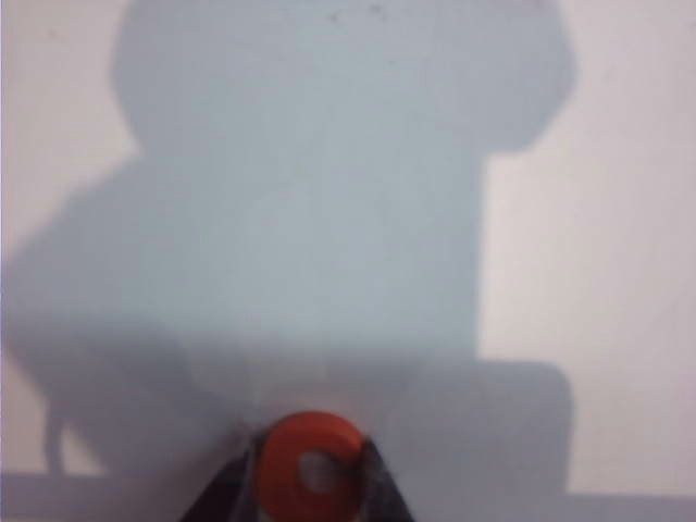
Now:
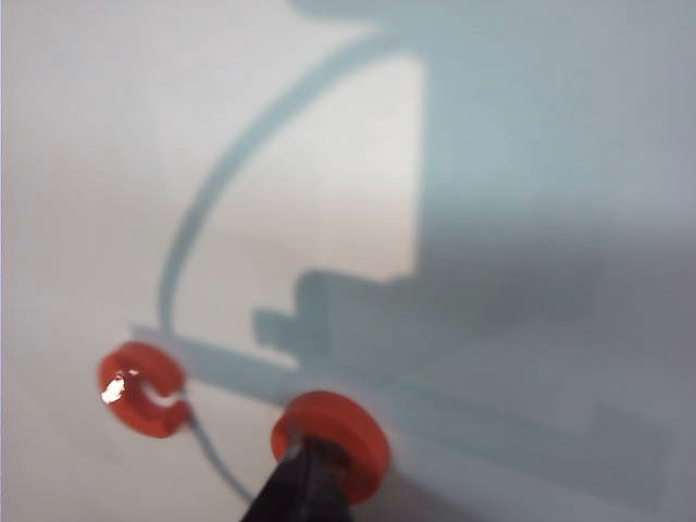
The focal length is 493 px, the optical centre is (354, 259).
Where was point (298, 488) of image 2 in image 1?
on the gripper
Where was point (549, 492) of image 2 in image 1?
out of view
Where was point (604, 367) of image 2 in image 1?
out of view
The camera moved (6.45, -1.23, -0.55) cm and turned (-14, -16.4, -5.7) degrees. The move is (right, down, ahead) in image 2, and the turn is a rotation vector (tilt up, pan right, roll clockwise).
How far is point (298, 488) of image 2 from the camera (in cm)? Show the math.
In image 1: it moves with the camera, so can't triangulate
Depth ≈ 8.1 cm
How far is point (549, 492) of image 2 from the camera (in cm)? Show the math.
In image 1: out of view, so can't triangulate
Depth ≈ 8.3 cm
